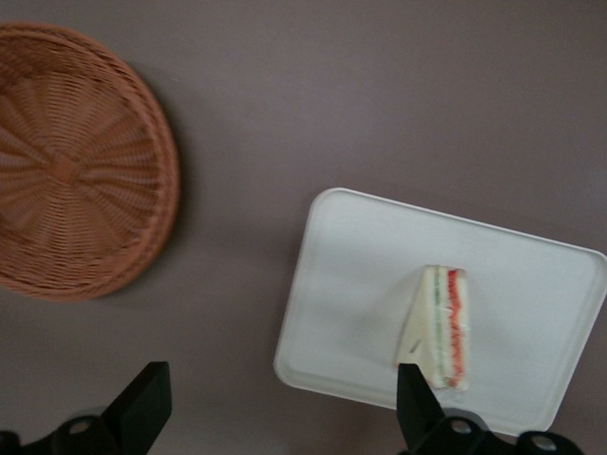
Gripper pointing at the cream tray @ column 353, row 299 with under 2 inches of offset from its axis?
no
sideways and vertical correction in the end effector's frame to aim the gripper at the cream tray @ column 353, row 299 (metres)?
right by 0.06 metres, down by 0.07 metres
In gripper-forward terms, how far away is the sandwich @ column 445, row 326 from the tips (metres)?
~0.26 metres
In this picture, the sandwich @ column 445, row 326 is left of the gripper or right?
right
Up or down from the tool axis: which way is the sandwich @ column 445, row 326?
down
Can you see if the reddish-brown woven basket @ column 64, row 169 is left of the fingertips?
yes
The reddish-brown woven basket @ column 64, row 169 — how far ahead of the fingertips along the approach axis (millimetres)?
~310 millimetres
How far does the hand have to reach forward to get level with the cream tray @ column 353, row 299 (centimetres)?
~32 centimetres
